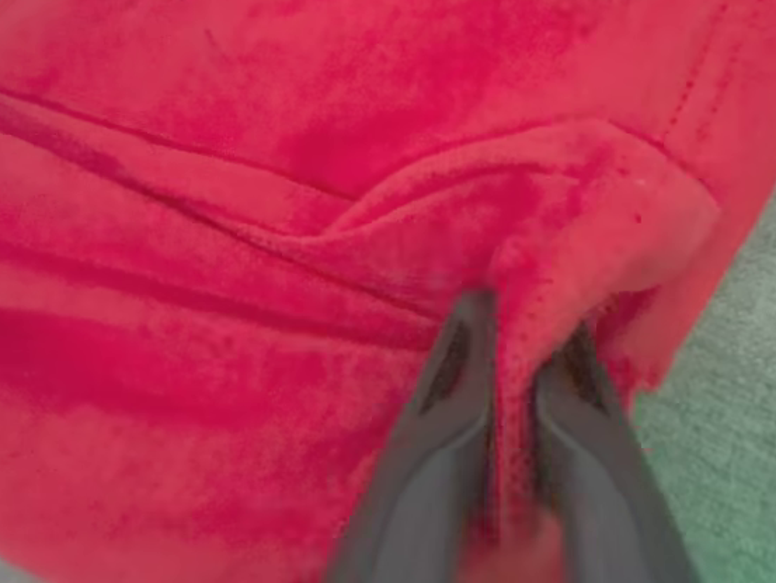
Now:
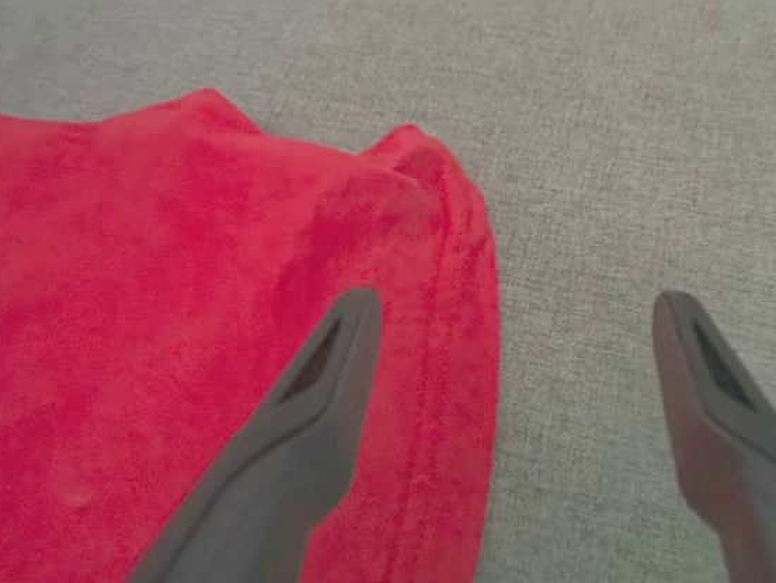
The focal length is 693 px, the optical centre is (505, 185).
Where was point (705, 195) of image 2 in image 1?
out of view
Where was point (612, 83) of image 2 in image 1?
out of view
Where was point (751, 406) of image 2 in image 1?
on the gripper
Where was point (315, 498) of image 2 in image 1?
on the gripper
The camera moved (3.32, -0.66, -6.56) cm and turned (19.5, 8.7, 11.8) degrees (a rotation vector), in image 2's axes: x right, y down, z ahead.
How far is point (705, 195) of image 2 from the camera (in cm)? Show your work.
Same point in image 1: out of view, so can't triangulate
Estimated depth: about 20.3 cm
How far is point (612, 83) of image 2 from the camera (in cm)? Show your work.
Same point in image 1: out of view, so can't triangulate
Estimated depth: about 23.2 cm
